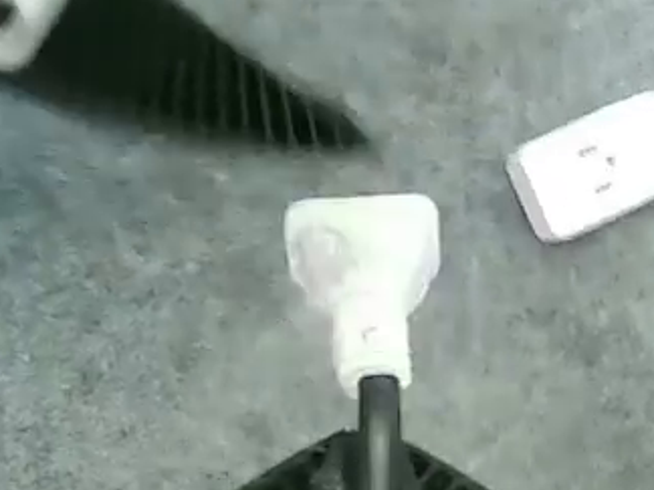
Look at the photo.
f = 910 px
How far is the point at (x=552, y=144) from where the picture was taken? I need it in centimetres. Maybe 26.4 cm.
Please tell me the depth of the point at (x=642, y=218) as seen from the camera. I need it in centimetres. It's 28.3 cm away.
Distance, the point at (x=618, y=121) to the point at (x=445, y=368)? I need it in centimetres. It comes to 9.1 cm.
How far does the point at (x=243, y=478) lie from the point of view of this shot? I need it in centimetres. Roughly 27.1 cm from the viewpoint.
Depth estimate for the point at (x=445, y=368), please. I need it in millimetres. The depth is 277 mm.
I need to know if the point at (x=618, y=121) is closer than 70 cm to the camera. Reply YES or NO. YES
